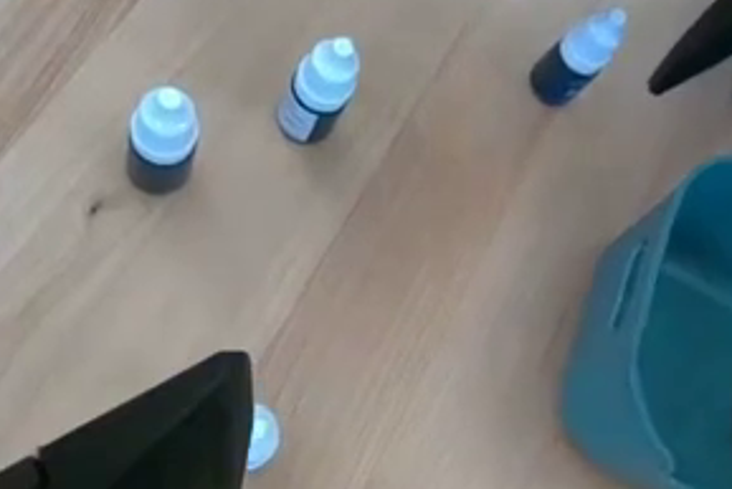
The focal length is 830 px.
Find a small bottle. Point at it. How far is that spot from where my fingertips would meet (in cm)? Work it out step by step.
Where the fingertips would meet: at (505, 391), depth: about 10.9 cm
Small bottle: at (573, 62), depth: about 29.0 cm
Forward = object depth - fingertip depth = 29.0 - 10.9 = 18.1 cm
Right of the fingertips: about 4.2 cm
Down from the fingertips: about -8.5 cm
Distance = sqrt(forward^2 + right^2 + down^2) = sqrt(18.1^2 + 4.2^2 + (-8.5)^2) = 20.4 cm
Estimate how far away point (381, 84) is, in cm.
29.0
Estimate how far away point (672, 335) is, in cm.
30.2
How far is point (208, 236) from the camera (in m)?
0.253
